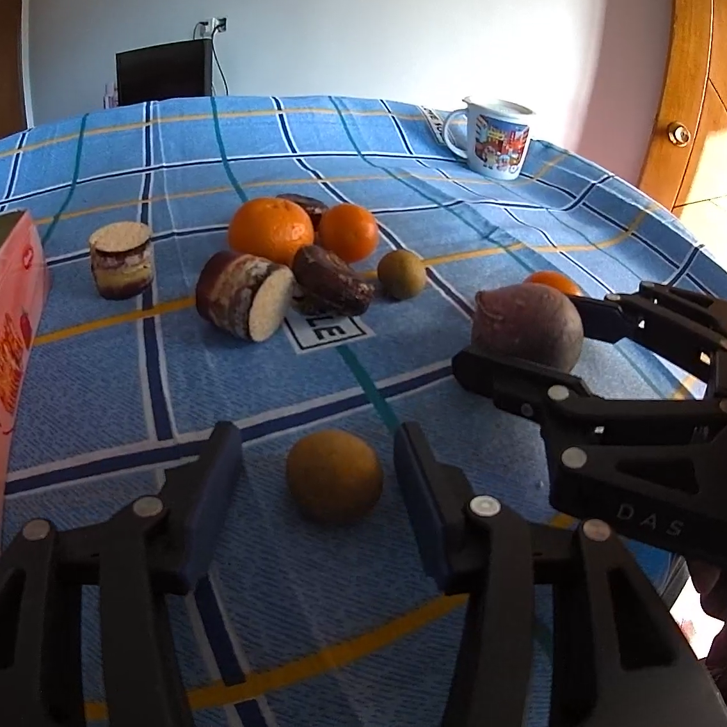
Suppose the lens is sharp at the distance of the printed mug at (496, 127). Is the brown fruit at (528, 320) blurry from being in front of the focus or behind the focus?
A. behind the focus B. in front of the focus

B. in front of the focus

Suppose the image is a map with north at the top. Is the small round brown-yellow fruit at (333, 471) north of the printed mug at (496, 127)?
A. yes B. no

B. no

Suppose the printed mug at (496, 127) and a cup placed at the exact middle of the image trade positions. Which way does the cup travel, left or right?
A. right B. left

A. right

Pulled directly away from the camera, would the small round brown-yellow fruit at (333, 471) lead the way ahead of the printed mug at (496, 127)?
A. no B. yes

A. no

Taking image rows numbered from the top, is the row of the small round brown-yellow fruit at (333, 471) minus the row of the printed mug at (496, 127) positive or negative?
A. negative B. positive

B. positive

From the camera's view, can you rule out the small round brown-yellow fruit at (333, 471) being to the left of the printed mug at (496, 127)?
A. yes B. no

B. no

